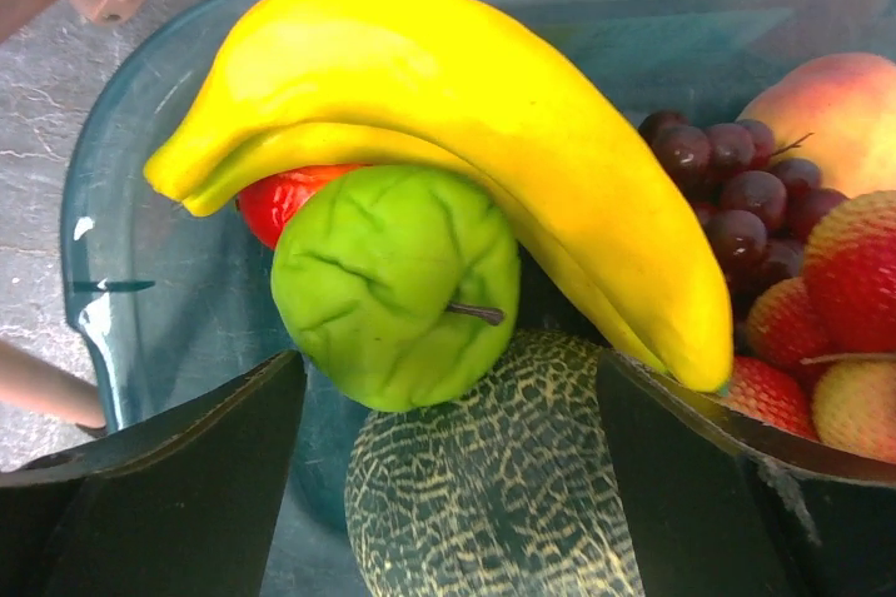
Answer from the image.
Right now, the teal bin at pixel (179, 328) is 5.2 inches from the gripper tips.
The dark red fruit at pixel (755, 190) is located 4.7 inches from the end effector's fingertips.
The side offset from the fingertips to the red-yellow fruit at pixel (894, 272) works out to 4.0 inches right.
